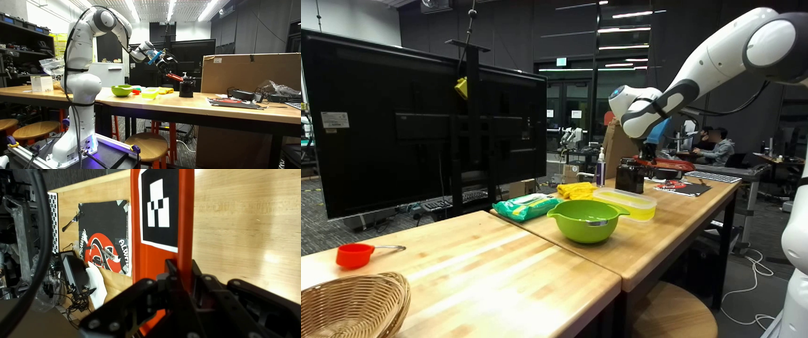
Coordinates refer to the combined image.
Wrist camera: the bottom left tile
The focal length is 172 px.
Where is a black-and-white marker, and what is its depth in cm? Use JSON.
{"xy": [160, 208], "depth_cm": 18.4}
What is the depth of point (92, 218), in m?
0.59
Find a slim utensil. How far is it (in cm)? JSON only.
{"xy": [69, 223], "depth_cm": 73.0}
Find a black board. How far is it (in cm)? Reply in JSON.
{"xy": [103, 215], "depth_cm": 54.8}
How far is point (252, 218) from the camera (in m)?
0.28
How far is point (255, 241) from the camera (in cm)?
28.4
